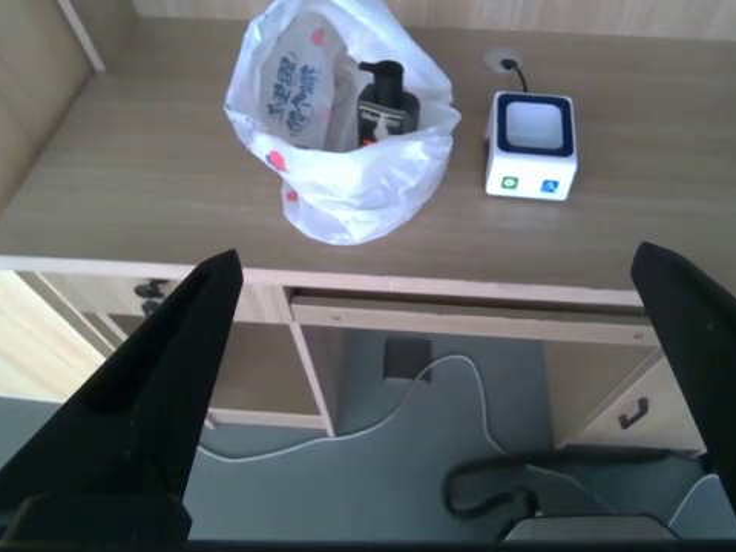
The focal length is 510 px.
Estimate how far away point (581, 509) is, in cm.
109.9
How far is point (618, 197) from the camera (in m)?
0.600
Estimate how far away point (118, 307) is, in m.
0.650
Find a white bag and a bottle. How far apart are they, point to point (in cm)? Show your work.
White bag: at (354, 190), depth ≈ 50.1 cm
Bottle: at (385, 105), depth ≈ 52.7 cm
Offset in the image plane ≈ 9.9 cm
Depth offset = 52.7 − 50.1 = 2.6 cm
Total distance = √(offset in the image plane² + depth offset²) = √(9.9² + 2.6²) = 10.2 cm
